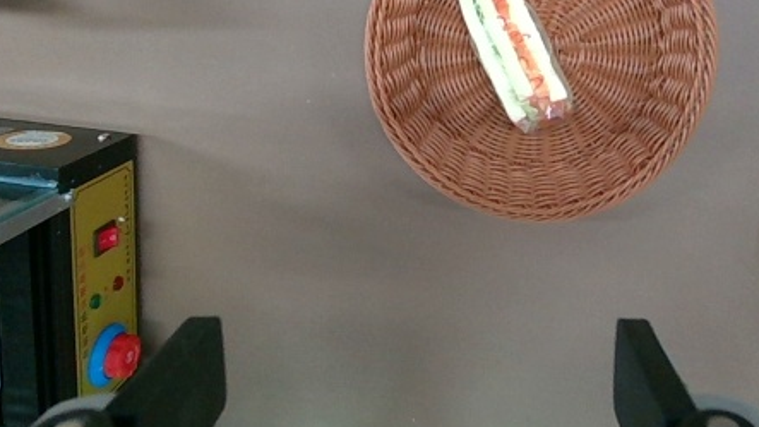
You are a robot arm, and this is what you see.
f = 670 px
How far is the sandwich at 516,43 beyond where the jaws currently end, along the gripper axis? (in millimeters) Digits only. 364
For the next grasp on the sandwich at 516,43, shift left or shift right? right
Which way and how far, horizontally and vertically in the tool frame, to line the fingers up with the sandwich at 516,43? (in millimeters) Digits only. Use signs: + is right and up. [47, 48]
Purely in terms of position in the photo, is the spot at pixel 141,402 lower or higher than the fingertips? lower
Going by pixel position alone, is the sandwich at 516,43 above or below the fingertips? above
